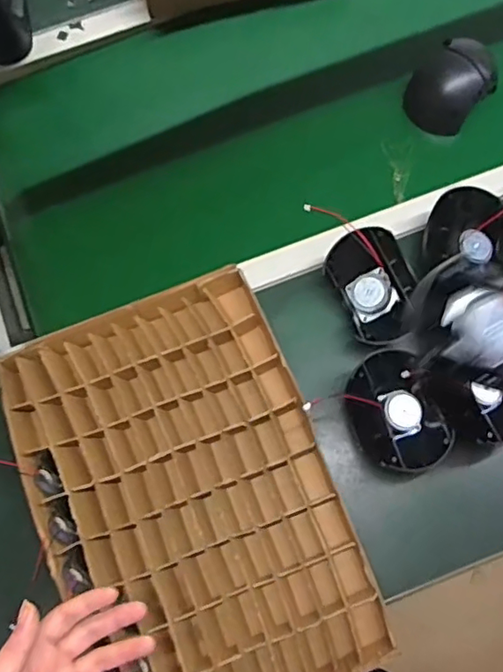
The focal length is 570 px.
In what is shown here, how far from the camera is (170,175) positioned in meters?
0.853

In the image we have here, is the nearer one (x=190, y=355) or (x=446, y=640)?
(x=190, y=355)

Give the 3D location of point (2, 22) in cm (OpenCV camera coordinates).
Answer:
(-34.4, -43.2, 83.4)

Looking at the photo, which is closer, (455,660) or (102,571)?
(102,571)

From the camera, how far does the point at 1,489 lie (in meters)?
0.674

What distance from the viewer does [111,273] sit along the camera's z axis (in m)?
0.892

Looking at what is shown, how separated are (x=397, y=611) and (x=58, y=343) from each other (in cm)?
103.2

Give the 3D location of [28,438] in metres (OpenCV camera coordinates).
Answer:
(-0.257, 0.119, 0.660)

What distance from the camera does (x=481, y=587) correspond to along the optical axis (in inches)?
48.38

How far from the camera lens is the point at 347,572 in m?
0.620

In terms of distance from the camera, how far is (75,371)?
681mm

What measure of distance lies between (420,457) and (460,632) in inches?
34.21

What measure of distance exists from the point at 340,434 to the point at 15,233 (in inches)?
20.73

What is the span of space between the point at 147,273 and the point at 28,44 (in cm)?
36.1

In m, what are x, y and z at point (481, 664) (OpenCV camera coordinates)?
(0.508, 0.726, 1.193)

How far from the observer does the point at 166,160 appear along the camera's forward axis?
838 mm

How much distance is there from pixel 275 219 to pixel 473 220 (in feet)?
1.074

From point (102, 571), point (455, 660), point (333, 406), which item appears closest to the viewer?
point (102, 571)

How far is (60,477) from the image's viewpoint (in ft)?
2.018

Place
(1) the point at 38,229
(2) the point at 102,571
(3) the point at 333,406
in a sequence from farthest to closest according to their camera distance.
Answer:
(1) the point at 38,229
(3) the point at 333,406
(2) the point at 102,571

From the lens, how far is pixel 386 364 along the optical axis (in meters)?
0.620

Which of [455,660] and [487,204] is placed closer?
[487,204]

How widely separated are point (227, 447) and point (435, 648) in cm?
92.7
